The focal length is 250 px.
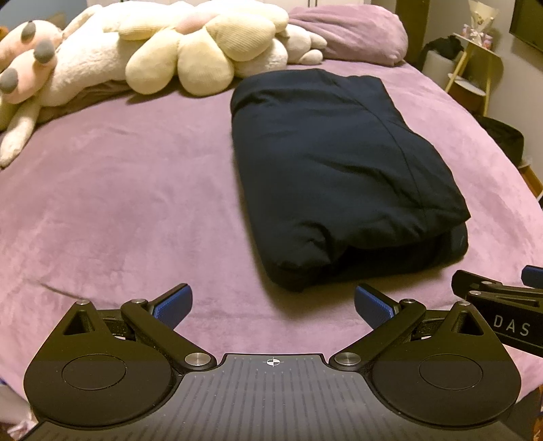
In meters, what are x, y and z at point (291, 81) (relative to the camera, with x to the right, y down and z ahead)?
(0.028, -0.205, 0.323)

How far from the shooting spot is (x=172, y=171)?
1.261 feet

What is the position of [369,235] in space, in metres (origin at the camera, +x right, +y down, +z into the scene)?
(0.077, 0.008, 0.192)

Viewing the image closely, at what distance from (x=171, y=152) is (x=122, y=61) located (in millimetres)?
500

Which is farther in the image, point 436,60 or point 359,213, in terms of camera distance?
point 436,60

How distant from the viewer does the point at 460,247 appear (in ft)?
0.79

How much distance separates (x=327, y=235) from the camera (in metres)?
0.19

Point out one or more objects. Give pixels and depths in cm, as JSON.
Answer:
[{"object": "dark navy garment", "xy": [339, 169], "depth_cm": 21.8}, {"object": "purple pillow", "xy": [349, 34], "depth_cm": 68.6}, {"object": "bed", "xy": [118, 203], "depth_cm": 34.3}]

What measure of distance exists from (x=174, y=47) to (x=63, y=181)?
450mm

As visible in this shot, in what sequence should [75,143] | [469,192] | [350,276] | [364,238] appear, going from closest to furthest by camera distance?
[364,238] < [350,276] < [469,192] < [75,143]

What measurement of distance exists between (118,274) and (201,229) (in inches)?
4.73

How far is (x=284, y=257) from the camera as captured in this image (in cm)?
20.2

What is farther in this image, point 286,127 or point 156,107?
point 156,107

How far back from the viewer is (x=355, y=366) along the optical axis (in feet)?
0.18

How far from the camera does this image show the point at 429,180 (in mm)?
200

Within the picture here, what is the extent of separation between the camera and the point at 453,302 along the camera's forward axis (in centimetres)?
22.4

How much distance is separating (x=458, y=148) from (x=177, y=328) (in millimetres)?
587

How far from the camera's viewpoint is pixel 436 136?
0.44 meters
